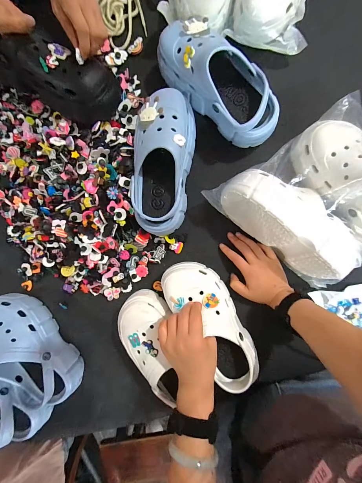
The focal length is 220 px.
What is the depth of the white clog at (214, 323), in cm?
40.3
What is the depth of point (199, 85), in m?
0.348
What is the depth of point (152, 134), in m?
0.369
